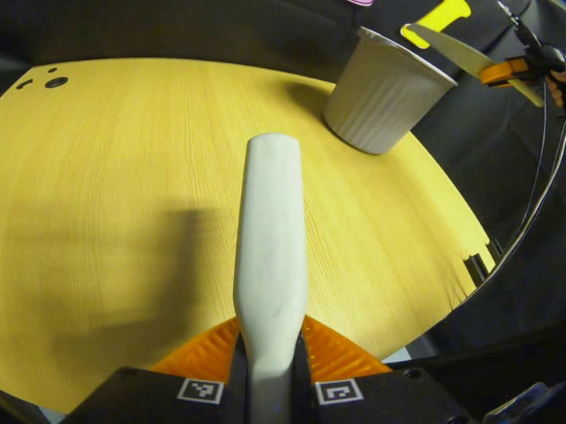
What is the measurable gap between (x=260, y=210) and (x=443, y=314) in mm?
396

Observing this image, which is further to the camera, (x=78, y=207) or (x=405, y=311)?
(x=405, y=311)

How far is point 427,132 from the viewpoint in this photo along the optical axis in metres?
0.869

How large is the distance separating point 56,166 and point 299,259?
0.330 m

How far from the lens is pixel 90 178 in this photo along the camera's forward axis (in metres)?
0.245

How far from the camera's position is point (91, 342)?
5.98 inches

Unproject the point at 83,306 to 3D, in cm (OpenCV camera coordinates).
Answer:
(-18.1, 10.2, 16.8)

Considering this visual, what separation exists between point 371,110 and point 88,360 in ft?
1.846

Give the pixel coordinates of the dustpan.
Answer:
[455, 52]

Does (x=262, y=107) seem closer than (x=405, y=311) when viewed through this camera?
No

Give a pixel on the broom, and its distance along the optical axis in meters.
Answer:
(271,244), 0.123 meters

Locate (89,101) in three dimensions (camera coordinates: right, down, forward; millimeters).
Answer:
(-335, -217, 311)

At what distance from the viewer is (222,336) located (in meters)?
0.115

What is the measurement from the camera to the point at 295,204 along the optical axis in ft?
0.452

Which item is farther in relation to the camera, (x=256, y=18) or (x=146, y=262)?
(x=256, y=18)

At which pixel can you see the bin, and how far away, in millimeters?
(383,103), 393 millimeters

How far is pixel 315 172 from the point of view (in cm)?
41.0

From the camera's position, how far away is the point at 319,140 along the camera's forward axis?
478mm

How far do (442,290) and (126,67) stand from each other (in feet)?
2.668

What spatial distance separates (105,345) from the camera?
157mm
